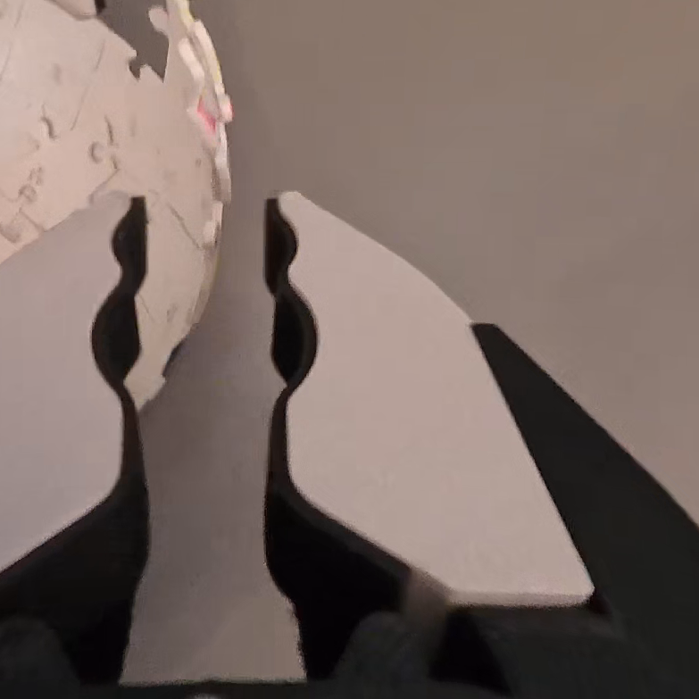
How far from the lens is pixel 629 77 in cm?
21.1

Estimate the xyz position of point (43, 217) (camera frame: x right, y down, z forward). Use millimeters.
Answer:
(-81, -35, 176)

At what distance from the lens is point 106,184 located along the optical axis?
0.171 metres

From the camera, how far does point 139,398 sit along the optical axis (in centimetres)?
16.0

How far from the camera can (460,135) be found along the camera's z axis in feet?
0.678

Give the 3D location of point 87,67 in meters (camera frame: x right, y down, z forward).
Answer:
(-0.066, -0.071, 0.165)

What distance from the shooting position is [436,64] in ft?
0.697

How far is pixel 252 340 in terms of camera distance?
0.192 metres

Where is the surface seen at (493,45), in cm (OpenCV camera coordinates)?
(4.1, -9.2, 21.4)

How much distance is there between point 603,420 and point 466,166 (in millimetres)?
74

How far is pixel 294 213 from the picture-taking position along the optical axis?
11.8 cm

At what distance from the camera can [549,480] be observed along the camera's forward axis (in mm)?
81

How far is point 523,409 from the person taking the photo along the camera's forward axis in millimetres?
89
